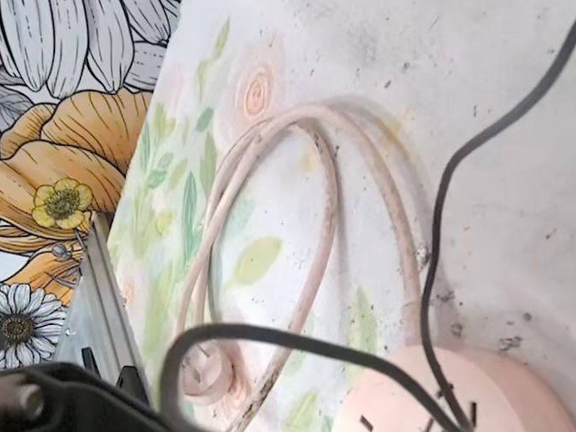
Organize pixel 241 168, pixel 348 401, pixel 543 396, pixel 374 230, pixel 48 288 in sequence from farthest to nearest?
1. pixel 48 288
2. pixel 241 168
3. pixel 374 230
4. pixel 348 401
5. pixel 543 396

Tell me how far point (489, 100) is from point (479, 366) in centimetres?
10.3

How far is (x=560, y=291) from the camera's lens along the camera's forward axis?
0.196 metres

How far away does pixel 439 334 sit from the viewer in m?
0.233

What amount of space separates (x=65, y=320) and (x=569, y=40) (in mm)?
632

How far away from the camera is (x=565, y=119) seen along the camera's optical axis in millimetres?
209

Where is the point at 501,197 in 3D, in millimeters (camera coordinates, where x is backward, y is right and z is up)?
(-224, 81, 5)

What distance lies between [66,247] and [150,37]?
22.9 centimetres

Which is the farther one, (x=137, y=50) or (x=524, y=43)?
(x=137, y=50)

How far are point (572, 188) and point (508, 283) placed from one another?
0.122ft

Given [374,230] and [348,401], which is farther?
[374,230]

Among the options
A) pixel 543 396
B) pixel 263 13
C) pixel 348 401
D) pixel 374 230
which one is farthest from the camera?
pixel 263 13

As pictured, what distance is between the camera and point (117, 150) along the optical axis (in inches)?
24.50

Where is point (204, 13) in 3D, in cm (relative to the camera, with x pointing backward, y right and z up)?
(-48.4, -6.5, 14.2)

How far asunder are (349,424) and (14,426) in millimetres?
145

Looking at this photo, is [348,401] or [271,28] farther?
[271,28]

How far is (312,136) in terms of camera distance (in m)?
0.321

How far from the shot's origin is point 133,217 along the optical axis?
0.552 m

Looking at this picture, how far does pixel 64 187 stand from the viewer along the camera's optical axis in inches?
24.32

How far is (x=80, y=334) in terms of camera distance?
610mm

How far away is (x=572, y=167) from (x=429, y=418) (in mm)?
94

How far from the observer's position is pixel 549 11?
0.224 meters

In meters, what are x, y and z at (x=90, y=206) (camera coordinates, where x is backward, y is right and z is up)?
(-0.638, -0.213, 0.005)
